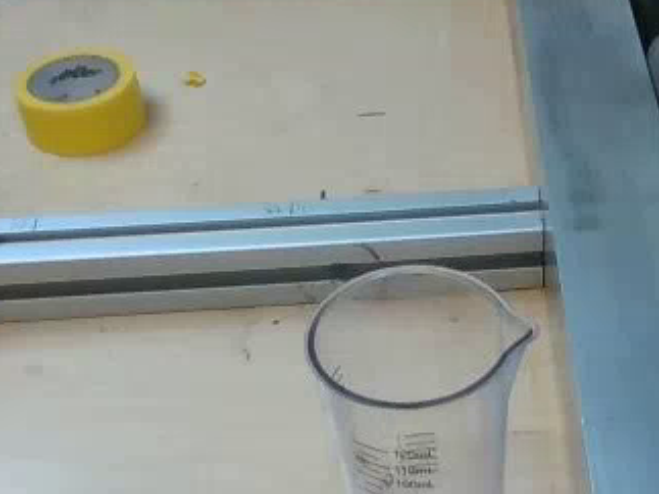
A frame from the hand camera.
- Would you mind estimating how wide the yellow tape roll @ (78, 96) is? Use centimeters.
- about 5.2 cm
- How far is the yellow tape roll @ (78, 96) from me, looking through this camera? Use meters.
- about 0.559 m
